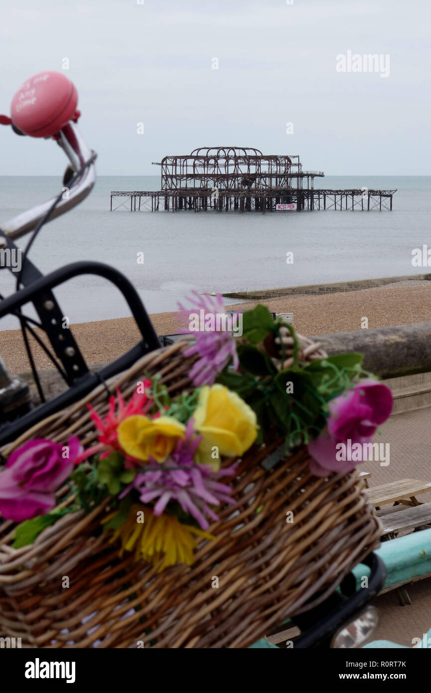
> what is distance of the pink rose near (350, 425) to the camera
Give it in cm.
94.3
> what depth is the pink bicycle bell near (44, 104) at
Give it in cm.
98.6
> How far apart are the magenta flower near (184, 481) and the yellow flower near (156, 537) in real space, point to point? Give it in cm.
6.3
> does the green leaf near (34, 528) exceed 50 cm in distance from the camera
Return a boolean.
true
